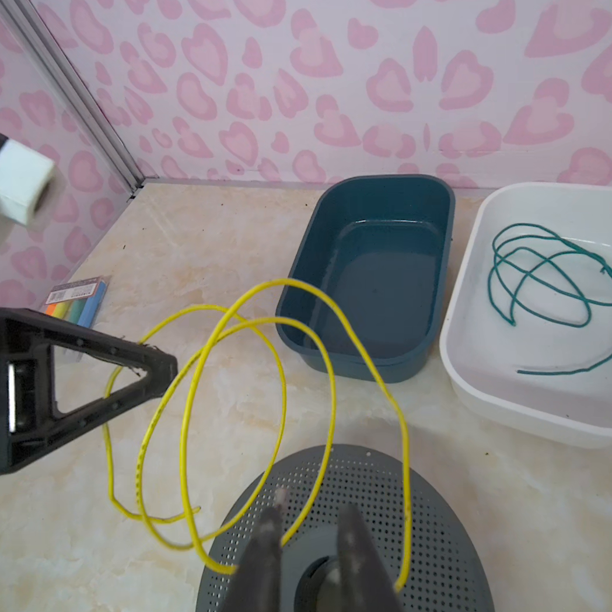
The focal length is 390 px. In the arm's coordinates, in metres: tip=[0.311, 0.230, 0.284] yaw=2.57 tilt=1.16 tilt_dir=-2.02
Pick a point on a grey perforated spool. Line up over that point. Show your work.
Grey perforated spool: at (448, 602)
Going straight down, the gripper lands at: (302, 528)
Error right in the image ≈ 0.032 m
Error up in the image ≈ -0.003 m
Image right, in the arm's axes = (cos(yaw), sin(yaw)) = (cos(2.57), sin(2.57)) = (-0.841, 0.541)
Image up, in the arm's axes = (-sin(yaw), cos(yaw)) = (-0.541, -0.841)
Move = error right × image right + error up × image up = 0.032 × (-0.841, 0.541) + (-0.003) × (-0.541, -0.841) = (-0.025, 0.020) m
New position = tip + move = (0.311, 0.230) + (-0.025, 0.020) = (0.286, 0.250) m
Length of the move = √((-0.025)² + 0.020²) = 0.032 m
Lined up already (within 0.02 m)? 0.032 ≥ 0.02, so no
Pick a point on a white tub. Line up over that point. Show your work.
White tub: at (592, 408)
Going straight down, the gripper lands at: (302, 528)
Error right in the image ≈ 0.181 m
Error up in the image ≈ 0.125 m
Image right, in the arm's axes = (cos(yaw), sin(yaw)) = (cos(2.57), sin(2.57)) = (-0.841, 0.541)
Image up, in the arm's axes = (-sin(yaw), cos(yaw)) = (-0.541, -0.841)
Move = error right × image right + error up × image up = 0.181 × (-0.841, 0.541) + 0.125 × (-0.541, -0.841) = (-0.220, -0.007) m
New position = tip + move = (0.311, 0.230) + (-0.220, -0.007) = (0.091, 0.223) m
Length of the move = √((-0.220)² + (-0.007)²) = 0.220 m
Lined up already (within 0.02 m)? 0.220 ≥ 0.02, so no
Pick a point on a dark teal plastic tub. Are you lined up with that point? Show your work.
Dark teal plastic tub: at (374, 250)
Going straight down, the gripper lands at: (302, 528)
Error right in the image ≈ 0.020 m
Error up in the image ≈ 0.347 m
Image right, in the arm's axes = (cos(yaw), sin(yaw)) = (cos(2.57), sin(2.57)) = (-0.841, 0.541)
Image up, in the arm's axes = (-sin(yaw), cos(yaw)) = (-0.541, -0.841)
Move = error right × image right + error up × image up = 0.020 × (-0.841, 0.541) + 0.347 × (-0.541, -0.841) = (-0.205, -0.281) m
New position = tip + move = (0.311, 0.230) + (-0.205, -0.281) = (0.106, -0.051) m
Length of the move = √((-0.205)² + (-0.281)²) = 0.348 m
Lined up (within 0.02 m)? 0.348 ≥ 0.02, so no
